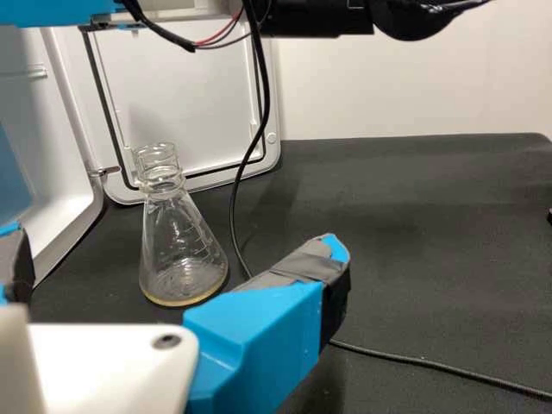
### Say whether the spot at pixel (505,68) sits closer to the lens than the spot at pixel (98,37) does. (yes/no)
no

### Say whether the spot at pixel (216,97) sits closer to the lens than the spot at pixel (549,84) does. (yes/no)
yes

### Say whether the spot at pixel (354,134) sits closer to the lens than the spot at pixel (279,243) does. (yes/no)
no

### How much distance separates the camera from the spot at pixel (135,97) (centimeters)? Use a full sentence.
The distance from the camera to the spot at pixel (135,97) is 48.3 cm.

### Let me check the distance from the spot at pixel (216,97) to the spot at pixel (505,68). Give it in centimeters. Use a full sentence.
The spot at pixel (505,68) lies at a distance from the spot at pixel (216,97) of about 45.5 cm.

